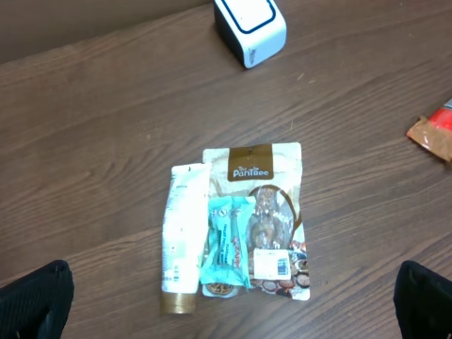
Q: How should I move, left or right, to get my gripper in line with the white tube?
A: Left.
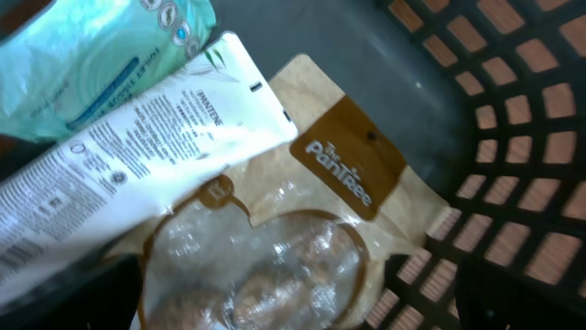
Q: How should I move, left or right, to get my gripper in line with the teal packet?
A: Left.
